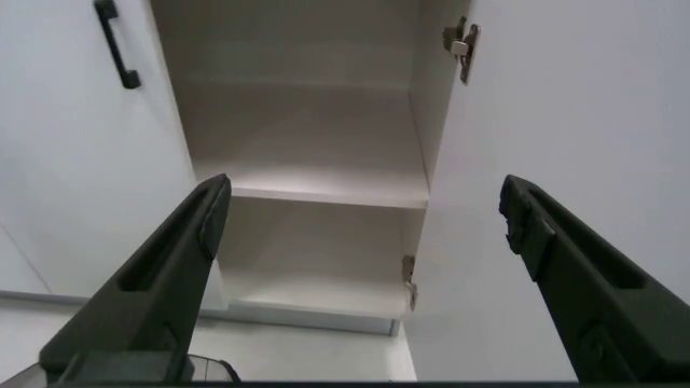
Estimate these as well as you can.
[INFO] pixel (98, 201) or pixel (574, 113) farther away: Pixel (98, 201)
[INFO] depth to pixel (551, 358): 24 cm
[INFO] pixel (551, 358) ↔ pixel (98, 201) distance: 65 cm
[INFO] farther item, pixel (550, 248) vs pixel (602, 29): Pixel (602, 29)
[INFO] pixel (371, 308) camera distance: 69 cm
[INFO] camera depth of pixel (31, 227): 64 cm
